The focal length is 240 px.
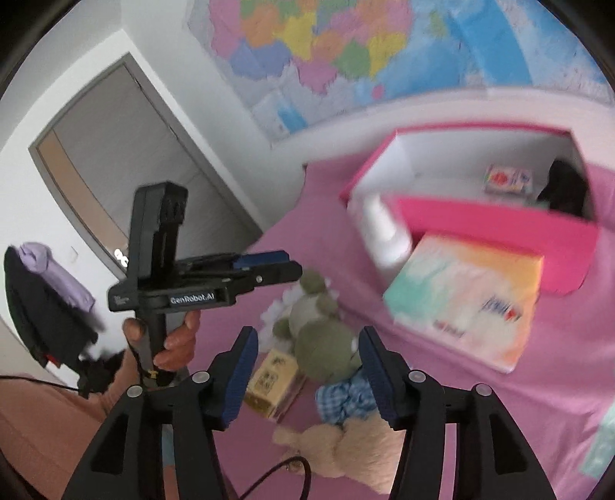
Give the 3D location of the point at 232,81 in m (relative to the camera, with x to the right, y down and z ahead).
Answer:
(-0.247, -0.617, 0.558)

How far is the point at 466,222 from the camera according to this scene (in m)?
0.166

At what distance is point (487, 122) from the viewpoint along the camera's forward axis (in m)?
0.193

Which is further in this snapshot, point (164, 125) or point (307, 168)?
point (164, 125)

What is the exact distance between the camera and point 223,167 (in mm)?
1313

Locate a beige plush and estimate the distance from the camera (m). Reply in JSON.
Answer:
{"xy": [346, 450], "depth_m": 0.124}

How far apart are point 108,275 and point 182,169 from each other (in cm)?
82.8

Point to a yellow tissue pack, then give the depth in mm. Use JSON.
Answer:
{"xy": [273, 377], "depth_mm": 227}

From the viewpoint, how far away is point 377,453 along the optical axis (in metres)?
0.112

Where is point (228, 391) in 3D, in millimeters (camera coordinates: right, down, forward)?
(-29, 44, 74)

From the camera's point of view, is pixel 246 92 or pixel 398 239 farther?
pixel 246 92

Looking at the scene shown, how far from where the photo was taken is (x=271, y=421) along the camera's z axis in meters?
0.218

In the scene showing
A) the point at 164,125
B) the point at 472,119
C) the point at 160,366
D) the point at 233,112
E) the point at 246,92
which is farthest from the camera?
the point at 164,125

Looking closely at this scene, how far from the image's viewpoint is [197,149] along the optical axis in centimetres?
118.9

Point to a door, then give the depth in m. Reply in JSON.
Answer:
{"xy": [127, 162], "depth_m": 0.977}

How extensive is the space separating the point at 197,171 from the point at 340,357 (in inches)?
56.49

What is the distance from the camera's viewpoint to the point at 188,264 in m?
0.221

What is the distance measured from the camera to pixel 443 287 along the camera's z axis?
0.160 m

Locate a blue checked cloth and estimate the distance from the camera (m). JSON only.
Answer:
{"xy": [346, 392], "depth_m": 0.174}

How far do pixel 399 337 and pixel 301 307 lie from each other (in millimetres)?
102

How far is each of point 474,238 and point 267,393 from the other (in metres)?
0.246
